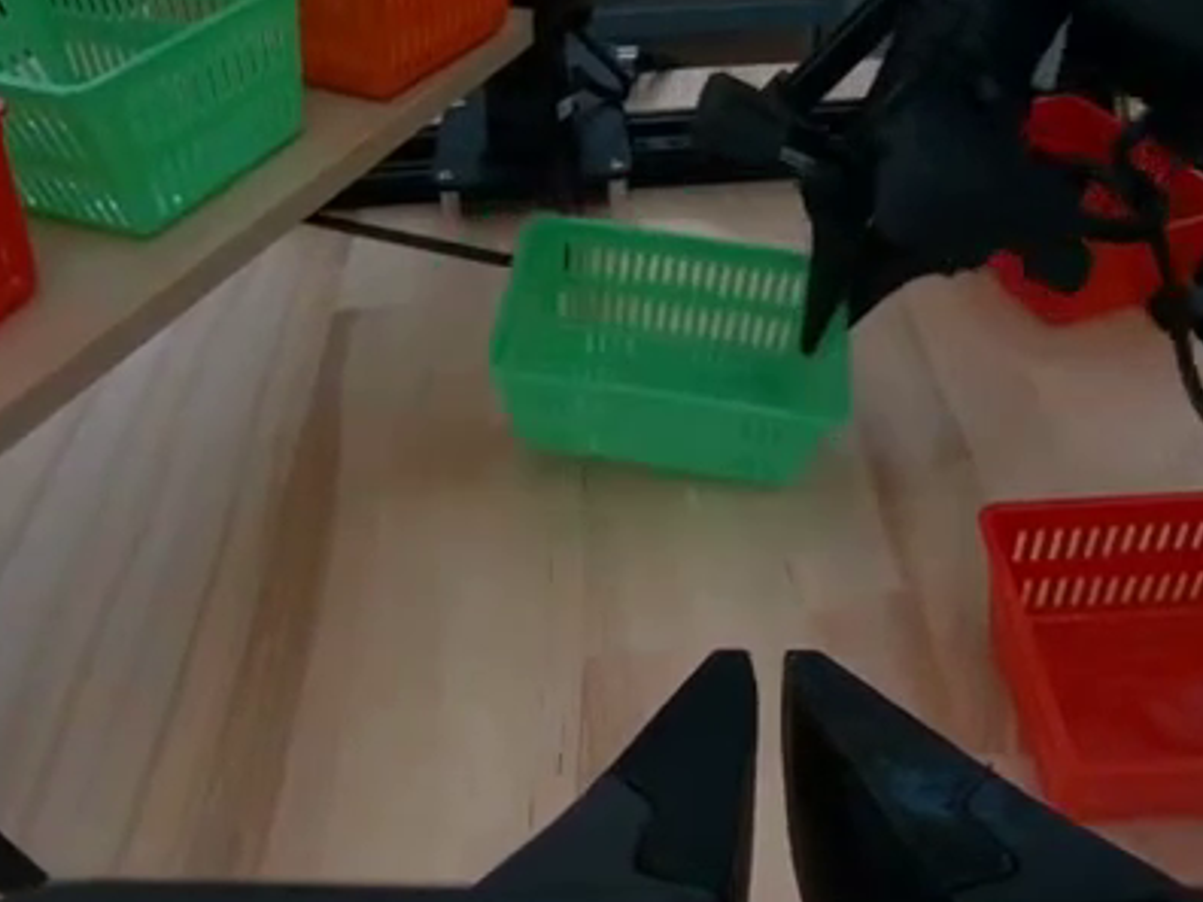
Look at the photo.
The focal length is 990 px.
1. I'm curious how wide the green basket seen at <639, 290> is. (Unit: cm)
Approx. 17.0 centimetres.
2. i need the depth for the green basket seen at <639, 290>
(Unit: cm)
Approx. 51.5 centimetres.
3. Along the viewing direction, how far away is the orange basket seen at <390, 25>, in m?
Approx. 0.388 metres.
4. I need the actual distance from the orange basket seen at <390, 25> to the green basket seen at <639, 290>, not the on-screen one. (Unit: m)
Approx. 0.174 metres.
